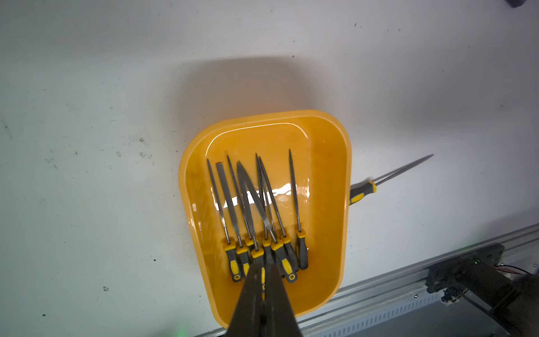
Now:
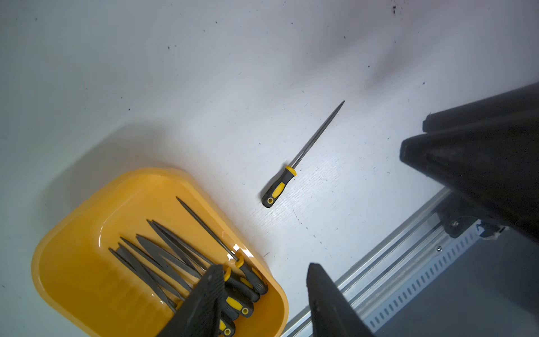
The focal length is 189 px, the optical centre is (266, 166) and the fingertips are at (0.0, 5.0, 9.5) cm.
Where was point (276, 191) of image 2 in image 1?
[356, 198]
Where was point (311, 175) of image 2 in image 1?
[379, 198]
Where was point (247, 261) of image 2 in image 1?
[306, 237]
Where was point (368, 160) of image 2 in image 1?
[417, 208]
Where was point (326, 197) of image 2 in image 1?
[376, 220]
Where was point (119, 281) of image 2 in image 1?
[204, 196]
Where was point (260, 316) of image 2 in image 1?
[297, 286]
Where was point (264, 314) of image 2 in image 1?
[300, 286]
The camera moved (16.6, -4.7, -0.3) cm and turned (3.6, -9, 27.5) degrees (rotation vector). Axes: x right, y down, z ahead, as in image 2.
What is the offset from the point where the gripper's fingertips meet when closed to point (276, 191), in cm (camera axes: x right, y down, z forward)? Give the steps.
In image 1: (356, 198)
Lens distortion: small
Without the rotation = (356, 198) rotated by (-3.6, 9, -27.5) degrees = (404, 156)
Disparity in x = 404 − 276 = 128 px
Pixels from centre = 404 − 266 = 138 px
Depth = (focal length × move right − pixels from centre × move ahead) ÷ disparity = (189 × 16.6 − 138 × (-0.3)) ÷ 128 = (3137.4 − (-41.4)) ÷ 128 = 3178.8 ÷ 128 = 24.8 cm
Right of the camera ≈ 1.4 cm
Down from the camera ≈ 3.1 cm
Offset = (right, down, depth) − fingertips = (1.4, 3.1, 24.8) − (0.0, 5.0, 9.5) = (1.4, -1.9, 15.3) cm
Would closing now pinch that exact spot? no
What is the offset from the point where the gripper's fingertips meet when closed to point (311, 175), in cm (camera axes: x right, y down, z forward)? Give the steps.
In image 1: (379, 198)
Lens distortion: small
Without the rotation = (379, 198) rotated by (-3.6, 9, -27.5) degrees = (429, 144)
Disparity in x = 429 − 311 = 118 px
Pixels from centre = 429 − 266 = 163 px
Depth = (focal length × move right − pixels from centre × move ahead) ÷ disparity = (189 × 16.6 − 163 × (-0.3)) ÷ 118 = (3137.4 − (-48.9)) ÷ 118 = 3186.3 ÷ 118 = 27.0 cm
Right of the camera = (x − centre x) × depth ÷ focal length = (311 − 266) × 27.0 ÷ 189 = 6.4 cm
Down from the camera = (y − centre y) × depth ÷ focal length = (175 − 166) × 27.0 ÷ 189 = 1.3 cm
Offset = (right, down, depth) − fingertips = (6.4, 1.3, 27.0) − (0.0, 5.0, 9.5) = (6.4, -3.7, 17.5) cm
Would closing now pinch that exact spot? no
